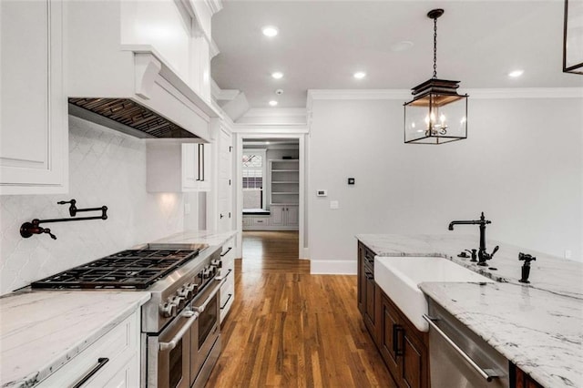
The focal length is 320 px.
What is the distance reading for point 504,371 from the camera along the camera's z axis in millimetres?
981

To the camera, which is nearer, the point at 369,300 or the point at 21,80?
the point at 21,80

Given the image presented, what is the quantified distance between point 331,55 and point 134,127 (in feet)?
8.16

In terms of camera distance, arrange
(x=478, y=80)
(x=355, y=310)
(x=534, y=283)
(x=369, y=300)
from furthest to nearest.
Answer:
1. (x=478, y=80)
2. (x=355, y=310)
3. (x=369, y=300)
4. (x=534, y=283)

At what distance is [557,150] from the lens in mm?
4945

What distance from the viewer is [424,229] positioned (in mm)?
5000

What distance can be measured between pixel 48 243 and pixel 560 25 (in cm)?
440

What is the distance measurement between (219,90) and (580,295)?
4605mm

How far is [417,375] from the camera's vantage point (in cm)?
165

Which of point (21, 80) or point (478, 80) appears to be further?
point (478, 80)

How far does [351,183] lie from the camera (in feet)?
16.4

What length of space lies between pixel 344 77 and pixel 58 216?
378 cm

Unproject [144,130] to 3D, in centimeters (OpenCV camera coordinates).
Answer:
(-95, -41, 206)

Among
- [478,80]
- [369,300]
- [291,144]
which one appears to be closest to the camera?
[369,300]

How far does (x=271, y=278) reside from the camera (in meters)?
4.78

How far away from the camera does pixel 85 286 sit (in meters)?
1.33

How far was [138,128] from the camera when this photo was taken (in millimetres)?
1995

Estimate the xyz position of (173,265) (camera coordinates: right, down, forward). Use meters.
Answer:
(-0.64, 0.39, 1.72)

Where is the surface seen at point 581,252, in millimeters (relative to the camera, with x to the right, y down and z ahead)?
(4464, 904, 4891)

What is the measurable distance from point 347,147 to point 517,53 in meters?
2.36

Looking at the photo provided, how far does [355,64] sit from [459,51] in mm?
1145

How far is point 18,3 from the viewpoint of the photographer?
3.31 ft

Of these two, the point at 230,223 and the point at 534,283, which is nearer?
the point at 534,283
